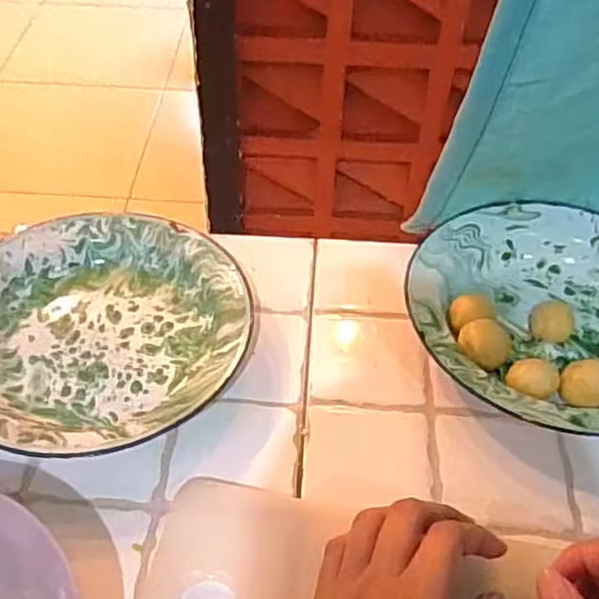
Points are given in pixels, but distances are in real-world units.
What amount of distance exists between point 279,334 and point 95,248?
0.159 m

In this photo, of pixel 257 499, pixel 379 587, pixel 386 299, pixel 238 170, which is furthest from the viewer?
pixel 238 170

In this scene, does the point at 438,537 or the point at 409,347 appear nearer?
the point at 438,537

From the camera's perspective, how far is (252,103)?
4.512 feet

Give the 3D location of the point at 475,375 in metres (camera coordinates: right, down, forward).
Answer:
(0.112, 0.050, 0.433)

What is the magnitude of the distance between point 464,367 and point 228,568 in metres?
0.194

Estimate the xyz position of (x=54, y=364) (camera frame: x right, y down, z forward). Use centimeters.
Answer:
(-16.8, 4.6, 45.8)

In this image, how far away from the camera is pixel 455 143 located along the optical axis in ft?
1.391

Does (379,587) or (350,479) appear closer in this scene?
(379,587)

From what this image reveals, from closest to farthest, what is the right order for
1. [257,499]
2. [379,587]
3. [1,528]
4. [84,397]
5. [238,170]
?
1. [379,587]
2. [1,528]
3. [257,499]
4. [84,397]
5. [238,170]

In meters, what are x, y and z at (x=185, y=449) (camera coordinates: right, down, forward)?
(-0.072, 0.096, 0.418)

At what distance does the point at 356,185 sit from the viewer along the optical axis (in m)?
1.463

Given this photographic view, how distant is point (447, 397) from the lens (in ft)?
1.488

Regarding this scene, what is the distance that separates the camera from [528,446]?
42.8cm

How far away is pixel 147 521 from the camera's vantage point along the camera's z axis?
38.3 cm

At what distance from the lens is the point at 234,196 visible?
4.886ft

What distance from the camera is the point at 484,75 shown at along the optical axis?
0.373 m

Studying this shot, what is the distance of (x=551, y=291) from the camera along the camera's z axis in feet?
1.694

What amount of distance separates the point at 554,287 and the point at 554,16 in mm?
231

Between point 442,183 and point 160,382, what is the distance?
232 mm

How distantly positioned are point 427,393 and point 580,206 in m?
0.211

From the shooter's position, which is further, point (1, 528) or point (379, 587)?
point (1, 528)

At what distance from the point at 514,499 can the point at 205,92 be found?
1.103 metres
